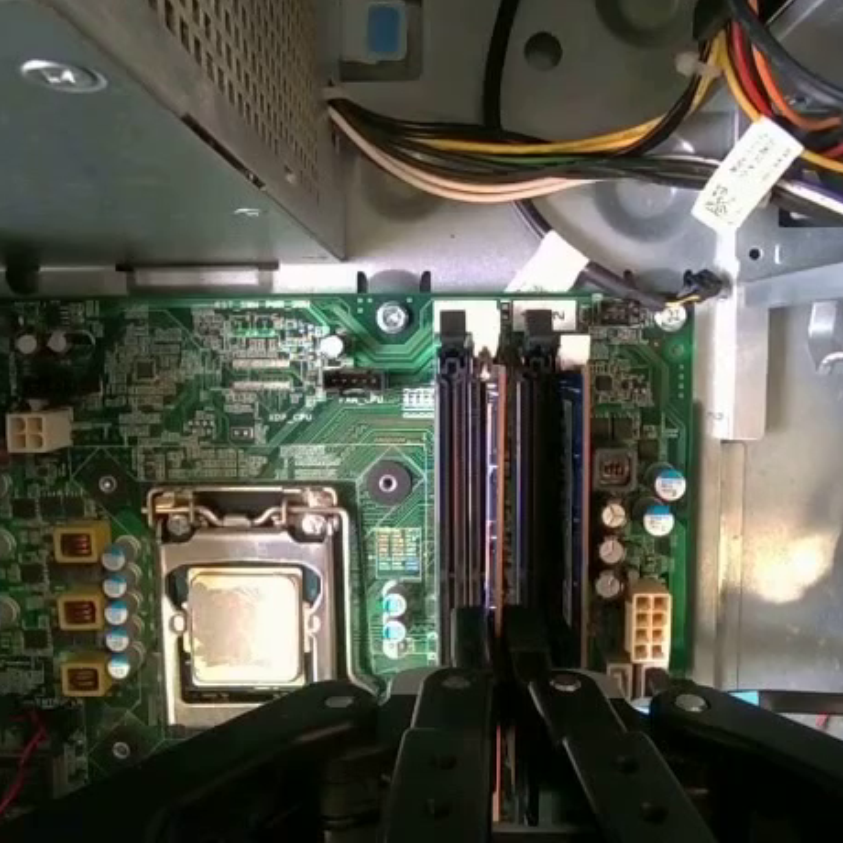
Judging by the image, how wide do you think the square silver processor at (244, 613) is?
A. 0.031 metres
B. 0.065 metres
A.

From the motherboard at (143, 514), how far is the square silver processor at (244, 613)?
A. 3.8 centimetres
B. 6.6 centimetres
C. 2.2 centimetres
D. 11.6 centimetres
A.

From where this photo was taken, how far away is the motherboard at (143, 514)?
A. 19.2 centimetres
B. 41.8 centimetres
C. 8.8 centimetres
A.

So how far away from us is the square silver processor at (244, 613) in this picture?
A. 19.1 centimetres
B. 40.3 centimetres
A.

